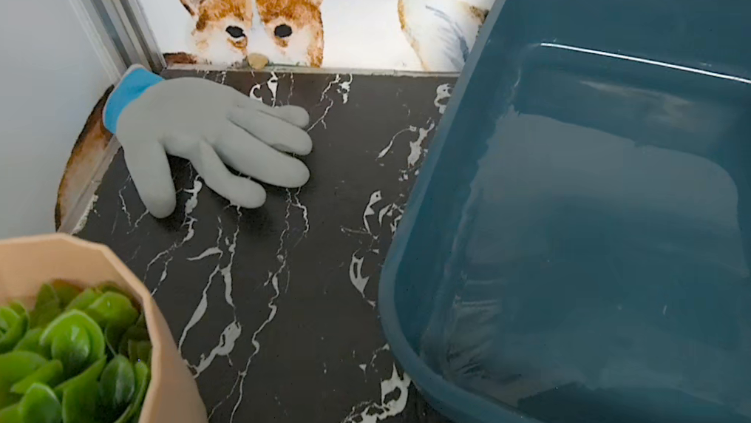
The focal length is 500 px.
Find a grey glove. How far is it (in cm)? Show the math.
Pixel: (187, 117)
Endpoints: (118, 137), (308, 170)
Apparent size = √((308 - 118)² + (170 - 137)²) = 193 px
Actual size ≈ 15.1 cm
Depth = focal length · actual size / apparent size = 500 · 15.1 / 193 = 39.1 cm
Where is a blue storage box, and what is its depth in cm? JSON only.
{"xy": [679, 271], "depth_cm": 30.6}
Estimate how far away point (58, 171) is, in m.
0.393
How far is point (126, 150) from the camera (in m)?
0.377
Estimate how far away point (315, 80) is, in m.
0.444
